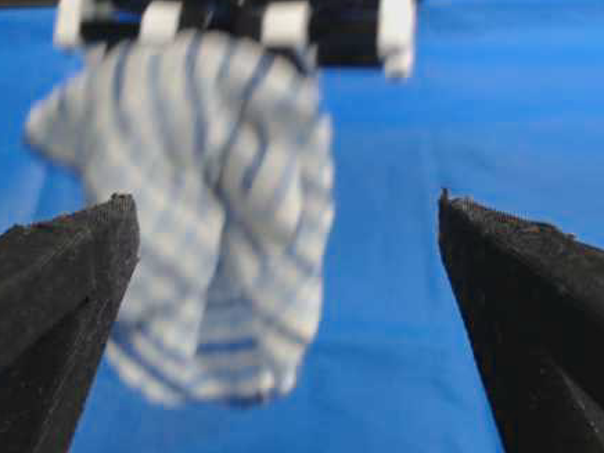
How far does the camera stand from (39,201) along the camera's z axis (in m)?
0.61

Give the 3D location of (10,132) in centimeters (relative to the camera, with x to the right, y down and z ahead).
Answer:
(-22.4, -7.2, 66.8)

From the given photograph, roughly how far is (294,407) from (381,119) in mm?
253

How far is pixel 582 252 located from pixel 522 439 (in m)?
0.03

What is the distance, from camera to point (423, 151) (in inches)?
25.02

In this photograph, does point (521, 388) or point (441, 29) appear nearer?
point (521, 388)

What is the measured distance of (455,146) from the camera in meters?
0.64

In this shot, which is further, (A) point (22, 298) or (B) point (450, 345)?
(B) point (450, 345)

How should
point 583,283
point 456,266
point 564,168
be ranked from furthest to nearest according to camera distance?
1. point 564,168
2. point 456,266
3. point 583,283

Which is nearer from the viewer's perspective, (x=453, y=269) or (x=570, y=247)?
(x=570, y=247)

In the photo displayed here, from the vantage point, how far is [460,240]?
0.497ft

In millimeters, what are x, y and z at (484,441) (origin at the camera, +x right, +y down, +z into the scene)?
(96, 113, 474)

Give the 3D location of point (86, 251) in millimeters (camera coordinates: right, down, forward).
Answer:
(-33, 4, 135)

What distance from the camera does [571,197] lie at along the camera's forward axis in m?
0.60

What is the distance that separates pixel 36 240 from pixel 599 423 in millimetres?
86

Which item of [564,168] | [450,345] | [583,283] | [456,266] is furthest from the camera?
[564,168]

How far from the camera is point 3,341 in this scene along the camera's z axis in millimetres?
107

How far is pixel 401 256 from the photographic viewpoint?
22.32 inches

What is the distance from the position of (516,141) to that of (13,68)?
410mm

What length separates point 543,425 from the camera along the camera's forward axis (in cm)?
12.9

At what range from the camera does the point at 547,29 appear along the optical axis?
2.378 feet

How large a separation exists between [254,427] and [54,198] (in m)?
0.23

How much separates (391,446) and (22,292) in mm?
386
